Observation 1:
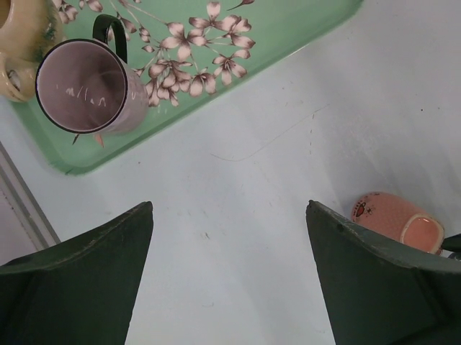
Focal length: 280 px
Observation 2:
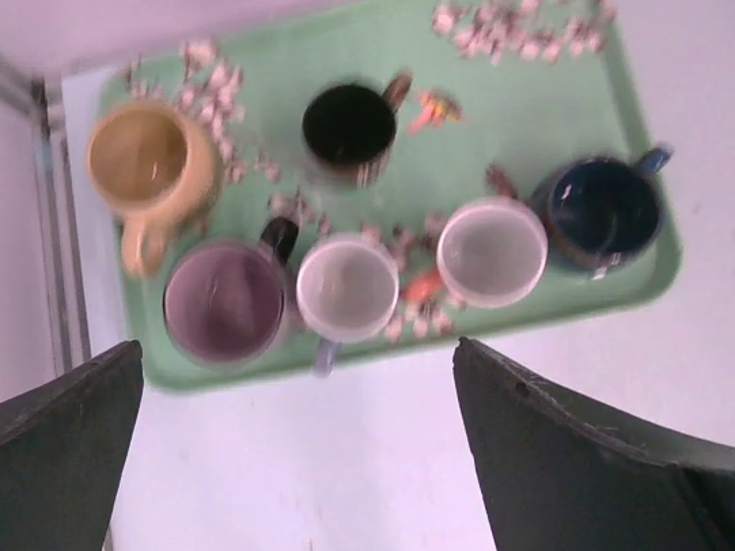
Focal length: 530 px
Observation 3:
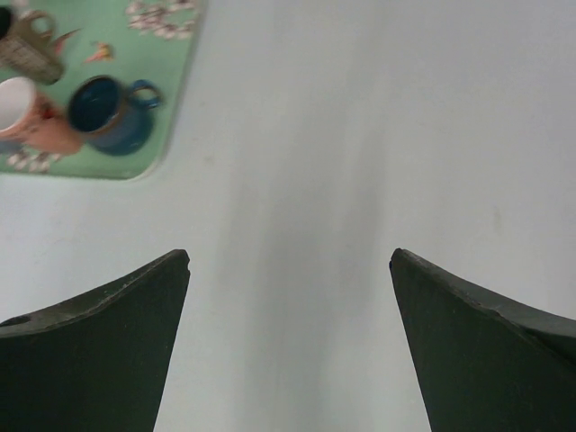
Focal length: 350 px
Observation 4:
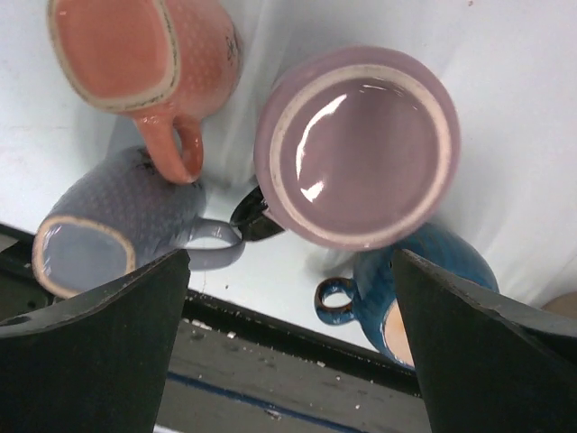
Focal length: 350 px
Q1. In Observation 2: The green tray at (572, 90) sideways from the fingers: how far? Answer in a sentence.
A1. Centering the tool tip on the green tray at (572, 90) calls for a sideways translation of 22.5 cm right.

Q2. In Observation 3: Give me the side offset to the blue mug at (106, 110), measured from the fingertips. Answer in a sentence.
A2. Compared with the fingertips, the blue mug at (106, 110) sits off to the side by 22.8 cm left.

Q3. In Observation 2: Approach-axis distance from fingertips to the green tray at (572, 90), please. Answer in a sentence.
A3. The forward offset of the green tray at (572, 90) from the gripper's fingertips along the tool axis is 32.3 cm.

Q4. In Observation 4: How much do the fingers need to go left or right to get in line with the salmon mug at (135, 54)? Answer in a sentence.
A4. The side-to-side move that centers the gripper on the salmon mug at (135, 54) is 5.3 cm left.

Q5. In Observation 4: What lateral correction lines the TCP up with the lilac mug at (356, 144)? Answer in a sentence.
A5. The side offset from the fingertips to the lilac mug at (356, 144) works out to 2.6 cm right.

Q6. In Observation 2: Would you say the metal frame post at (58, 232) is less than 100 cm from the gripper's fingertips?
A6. Yes

